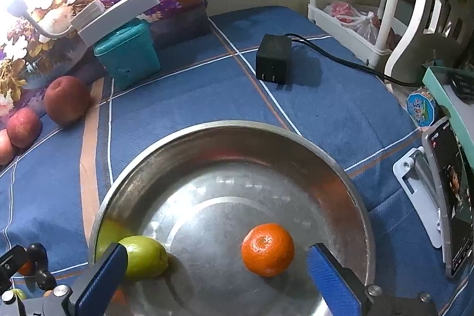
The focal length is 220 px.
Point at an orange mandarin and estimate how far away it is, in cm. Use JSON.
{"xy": [268, 249], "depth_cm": 14.2}
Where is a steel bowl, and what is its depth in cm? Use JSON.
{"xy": [339, 181], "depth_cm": 15.5}
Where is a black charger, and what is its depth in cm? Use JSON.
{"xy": [273, 58], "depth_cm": 21.3}
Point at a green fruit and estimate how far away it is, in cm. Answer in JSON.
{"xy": [143, 256], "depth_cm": 15.3}
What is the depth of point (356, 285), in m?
0.07
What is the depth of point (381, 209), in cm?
16.7
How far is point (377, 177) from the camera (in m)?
0.18
